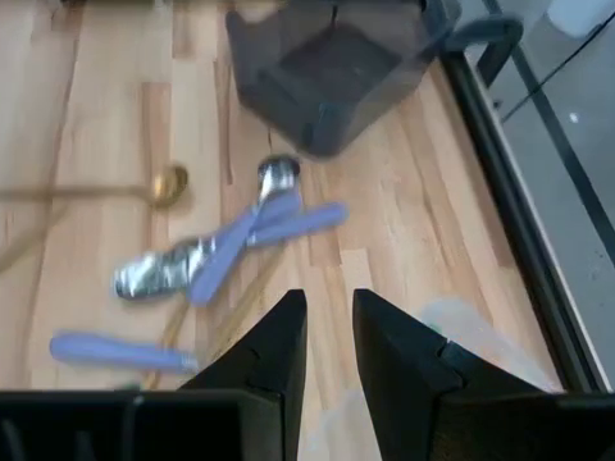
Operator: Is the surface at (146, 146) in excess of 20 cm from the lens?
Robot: yep
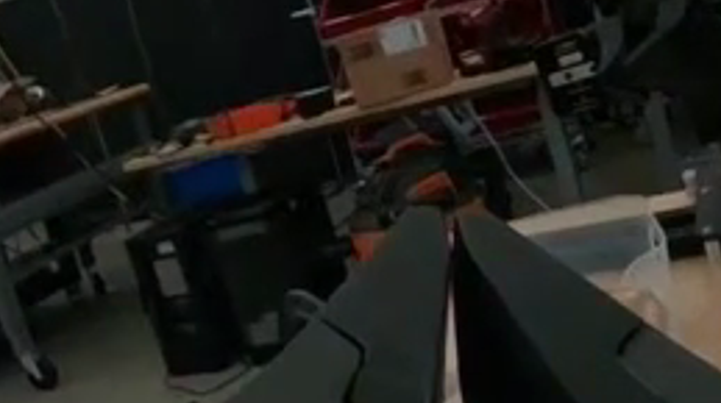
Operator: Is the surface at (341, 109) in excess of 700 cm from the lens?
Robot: nope
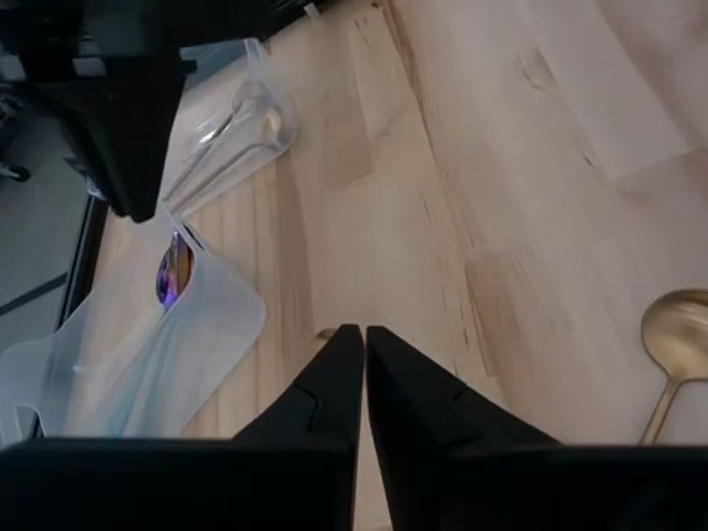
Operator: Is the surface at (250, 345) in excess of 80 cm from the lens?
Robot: nope
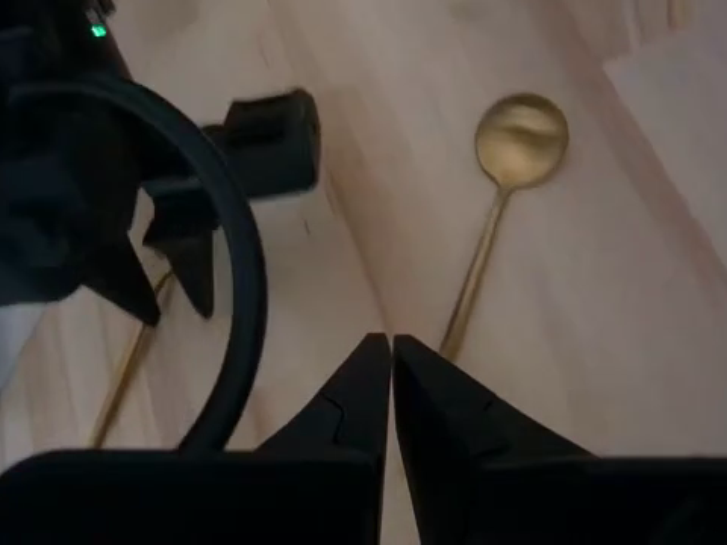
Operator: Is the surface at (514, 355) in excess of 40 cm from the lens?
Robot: nope
